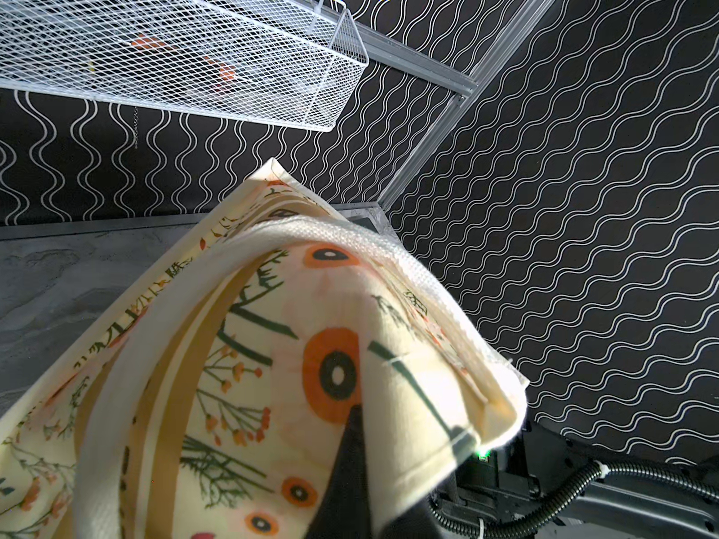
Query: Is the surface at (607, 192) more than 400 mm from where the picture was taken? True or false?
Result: true
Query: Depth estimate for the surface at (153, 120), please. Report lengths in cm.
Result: 46.0 cm
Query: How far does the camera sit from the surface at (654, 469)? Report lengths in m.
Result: 0.235 m
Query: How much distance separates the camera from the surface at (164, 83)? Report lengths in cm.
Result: 29.6 cm
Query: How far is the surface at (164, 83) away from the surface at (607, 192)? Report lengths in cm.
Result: 72.9 cm
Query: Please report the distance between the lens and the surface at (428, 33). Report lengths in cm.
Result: 55.1 cm
